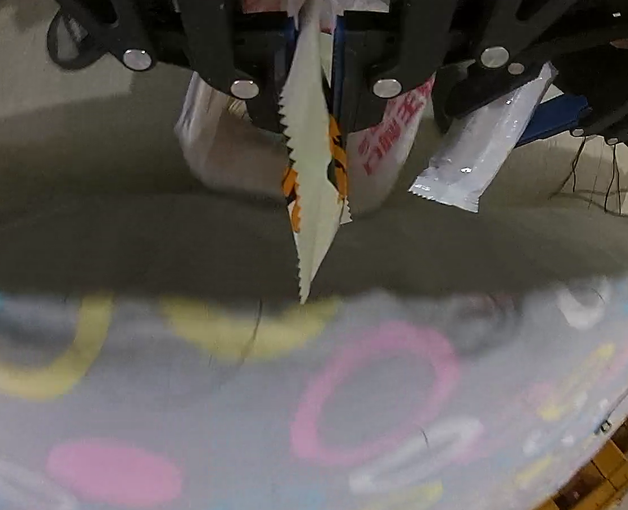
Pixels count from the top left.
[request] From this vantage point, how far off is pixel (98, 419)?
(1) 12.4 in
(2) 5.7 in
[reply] (2) 5.7 in
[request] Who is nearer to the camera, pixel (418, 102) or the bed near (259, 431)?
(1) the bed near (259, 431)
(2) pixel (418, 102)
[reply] (1) the bed near (259, 431)
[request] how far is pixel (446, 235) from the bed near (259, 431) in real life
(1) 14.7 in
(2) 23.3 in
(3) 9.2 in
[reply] (3) 9.2 in
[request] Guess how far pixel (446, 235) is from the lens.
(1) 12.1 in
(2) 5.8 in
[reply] (1) 12.1 in
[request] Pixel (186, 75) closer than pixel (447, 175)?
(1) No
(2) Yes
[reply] (1) No
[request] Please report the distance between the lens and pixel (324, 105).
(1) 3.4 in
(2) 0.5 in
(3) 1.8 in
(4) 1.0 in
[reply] (1) 3.4 in
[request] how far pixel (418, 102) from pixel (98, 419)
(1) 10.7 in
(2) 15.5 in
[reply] (2) 15.5 in
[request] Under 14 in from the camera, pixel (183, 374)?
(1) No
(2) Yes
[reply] (2) Yes
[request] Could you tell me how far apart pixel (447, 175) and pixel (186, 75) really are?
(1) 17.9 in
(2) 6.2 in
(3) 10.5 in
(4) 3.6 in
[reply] (1) 17.9 in
